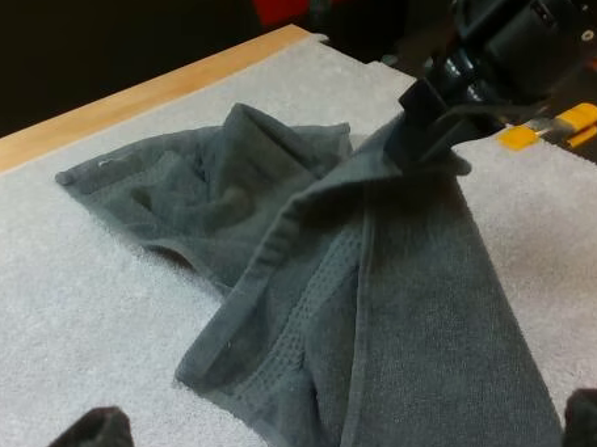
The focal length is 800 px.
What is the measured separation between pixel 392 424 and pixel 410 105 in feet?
0.62

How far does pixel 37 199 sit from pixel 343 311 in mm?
291

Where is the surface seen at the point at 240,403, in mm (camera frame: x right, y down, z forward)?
(-37, 114, 503)

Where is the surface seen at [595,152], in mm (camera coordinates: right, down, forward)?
(424, -101, 1145)

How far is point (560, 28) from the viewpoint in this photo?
0.37 m

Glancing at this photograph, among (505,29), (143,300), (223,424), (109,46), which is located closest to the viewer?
(505,29)

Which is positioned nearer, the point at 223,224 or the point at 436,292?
the point at 436,292

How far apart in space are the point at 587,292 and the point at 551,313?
0.04 m

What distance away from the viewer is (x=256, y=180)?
65.0cm

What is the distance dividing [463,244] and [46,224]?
32.7 cm

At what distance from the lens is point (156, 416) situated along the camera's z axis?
1.620ft

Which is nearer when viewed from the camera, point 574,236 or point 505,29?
point 505,29

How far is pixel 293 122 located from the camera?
0.76 metres

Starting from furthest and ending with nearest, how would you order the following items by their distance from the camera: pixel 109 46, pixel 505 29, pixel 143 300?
pixel 109 46, pixel 143 300, pixel 505 29

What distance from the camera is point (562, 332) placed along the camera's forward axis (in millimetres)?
560

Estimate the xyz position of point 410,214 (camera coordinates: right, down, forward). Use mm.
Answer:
(70, -6, 497)

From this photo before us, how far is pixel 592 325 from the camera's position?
56.6 centimetres

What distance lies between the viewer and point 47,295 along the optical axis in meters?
0.57

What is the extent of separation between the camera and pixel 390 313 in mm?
496

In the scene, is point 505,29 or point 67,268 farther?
point 67,268

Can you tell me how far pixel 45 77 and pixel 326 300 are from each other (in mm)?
630

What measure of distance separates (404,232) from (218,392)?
0.514 ft

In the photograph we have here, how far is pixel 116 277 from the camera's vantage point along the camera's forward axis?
0.59 metres
